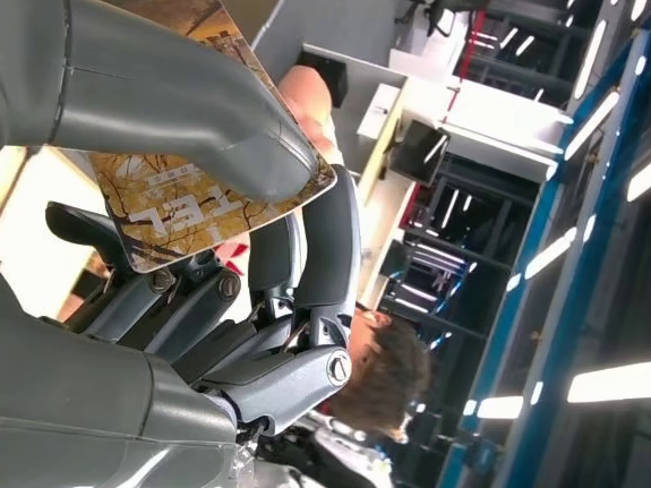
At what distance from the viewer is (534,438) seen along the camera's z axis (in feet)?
11.560

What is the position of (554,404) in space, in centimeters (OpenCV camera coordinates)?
(167.8, 118.5, 360.5)

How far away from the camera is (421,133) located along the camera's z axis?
3.053 m

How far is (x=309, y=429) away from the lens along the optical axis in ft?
6.412

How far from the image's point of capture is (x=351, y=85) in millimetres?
2982

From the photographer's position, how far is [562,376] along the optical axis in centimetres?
366.3

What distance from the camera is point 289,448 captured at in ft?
6.018

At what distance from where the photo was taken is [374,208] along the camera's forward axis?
3068 mm

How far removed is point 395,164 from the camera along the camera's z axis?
306.6cm

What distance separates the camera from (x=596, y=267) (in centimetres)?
380.7
